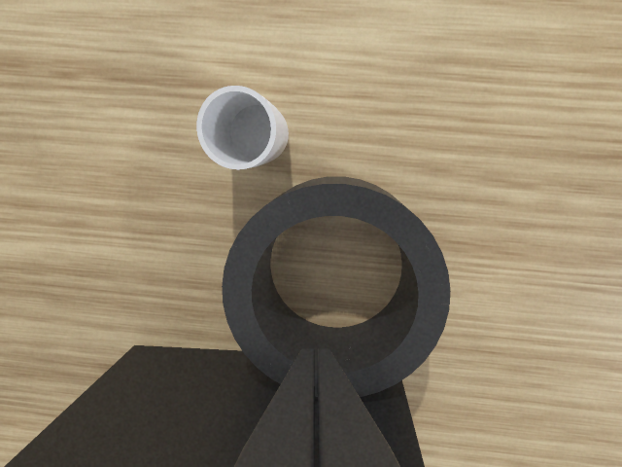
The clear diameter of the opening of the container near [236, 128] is 3.0 centimeters.
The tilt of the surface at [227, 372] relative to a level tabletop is 90°.
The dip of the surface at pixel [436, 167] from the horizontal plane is 0°.
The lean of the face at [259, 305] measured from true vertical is 0°.
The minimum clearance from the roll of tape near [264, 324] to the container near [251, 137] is 1.7 centimeters.
